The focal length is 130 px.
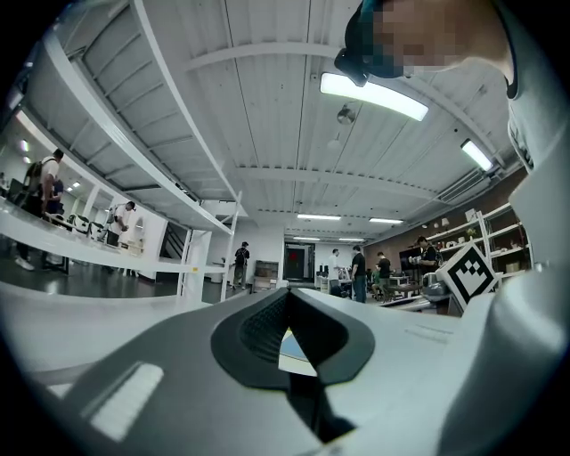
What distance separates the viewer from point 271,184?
2.85m

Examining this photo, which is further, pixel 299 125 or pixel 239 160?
pixel 239 160

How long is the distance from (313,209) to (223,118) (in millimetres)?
3079

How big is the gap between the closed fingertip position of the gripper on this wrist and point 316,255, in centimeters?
532.0

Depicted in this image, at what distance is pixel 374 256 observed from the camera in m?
5.00

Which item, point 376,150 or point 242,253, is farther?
point 242,253

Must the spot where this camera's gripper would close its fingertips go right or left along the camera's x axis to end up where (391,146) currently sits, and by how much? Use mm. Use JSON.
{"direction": "right", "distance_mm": 1661}

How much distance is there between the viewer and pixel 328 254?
5.15 meters

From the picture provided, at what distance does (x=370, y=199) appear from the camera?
3089mm

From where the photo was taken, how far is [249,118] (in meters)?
1.47

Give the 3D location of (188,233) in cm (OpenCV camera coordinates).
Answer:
(-122.0, 12.5, 147.3)

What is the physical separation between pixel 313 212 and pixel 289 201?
92.7 centimetres

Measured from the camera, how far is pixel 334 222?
4.50 metres

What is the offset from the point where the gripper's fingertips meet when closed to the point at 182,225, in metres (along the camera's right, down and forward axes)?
(-1.205, -0.031, 1.223)

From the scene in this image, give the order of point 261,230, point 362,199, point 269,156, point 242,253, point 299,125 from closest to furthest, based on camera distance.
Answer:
point 299,125
point 269,156
point 362,199
point 242,253
point 261,230

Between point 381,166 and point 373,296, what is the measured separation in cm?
473.5

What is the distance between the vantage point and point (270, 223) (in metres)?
5.07

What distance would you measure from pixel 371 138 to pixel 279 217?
3.45 metres

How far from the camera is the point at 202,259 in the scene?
152.0 centimetres

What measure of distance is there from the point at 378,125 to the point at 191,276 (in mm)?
3106

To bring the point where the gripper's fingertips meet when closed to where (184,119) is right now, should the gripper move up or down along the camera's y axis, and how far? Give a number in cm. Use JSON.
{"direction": "up", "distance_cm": 67.6}

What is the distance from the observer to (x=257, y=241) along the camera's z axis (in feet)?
15.87

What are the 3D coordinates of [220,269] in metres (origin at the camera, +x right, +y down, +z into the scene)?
(-0.639, 0.449, 1.209)

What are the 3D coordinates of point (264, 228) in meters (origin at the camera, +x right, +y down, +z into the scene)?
(-0.769, 0.171, 4.997)

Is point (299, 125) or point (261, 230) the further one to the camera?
point (261, 230)

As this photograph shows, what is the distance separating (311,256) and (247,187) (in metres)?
3.83

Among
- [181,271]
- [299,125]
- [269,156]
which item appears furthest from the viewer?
[269,156]
